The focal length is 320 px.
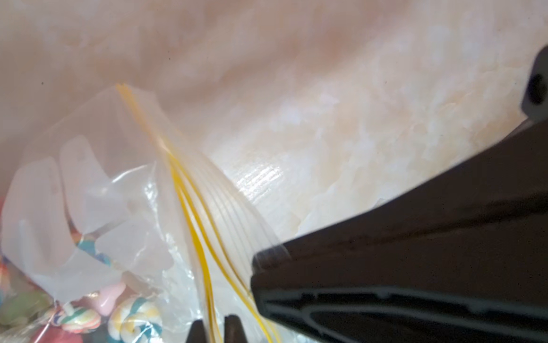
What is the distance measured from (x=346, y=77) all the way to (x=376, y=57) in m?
0.03

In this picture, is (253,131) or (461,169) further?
(253,131)

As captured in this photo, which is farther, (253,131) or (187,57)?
(253,131)

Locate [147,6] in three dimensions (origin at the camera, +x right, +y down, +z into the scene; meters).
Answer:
(-0.067, -0.082, 0.155)

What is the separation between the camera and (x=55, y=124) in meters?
0.14

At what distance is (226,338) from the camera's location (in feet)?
0.28

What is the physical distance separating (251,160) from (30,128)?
124 mm

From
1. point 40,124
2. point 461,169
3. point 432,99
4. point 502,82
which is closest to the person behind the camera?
point 461,169

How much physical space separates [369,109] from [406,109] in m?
0.03

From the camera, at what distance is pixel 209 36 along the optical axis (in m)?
0.17

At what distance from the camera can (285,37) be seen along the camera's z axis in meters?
0.19

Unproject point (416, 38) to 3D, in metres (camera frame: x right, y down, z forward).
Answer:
(0.093, -0.085, 0.235)

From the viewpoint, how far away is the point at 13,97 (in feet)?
0.44

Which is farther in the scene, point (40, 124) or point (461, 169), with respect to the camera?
point (40, 124)

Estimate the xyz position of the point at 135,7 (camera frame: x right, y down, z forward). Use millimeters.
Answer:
(-73, -81, 152)

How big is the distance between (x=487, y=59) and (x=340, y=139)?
13.1 cm

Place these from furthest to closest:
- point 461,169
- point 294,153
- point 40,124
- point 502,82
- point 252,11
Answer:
point 502,82, point 294,153, point 252,11, point 40,124, point 461,169

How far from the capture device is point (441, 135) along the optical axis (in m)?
0.26

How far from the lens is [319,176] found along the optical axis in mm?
223

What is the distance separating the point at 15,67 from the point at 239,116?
0.397 feet

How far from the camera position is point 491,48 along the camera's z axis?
265 millimetres

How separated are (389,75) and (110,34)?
18.0 centimetres

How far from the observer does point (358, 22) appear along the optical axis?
21.3cm
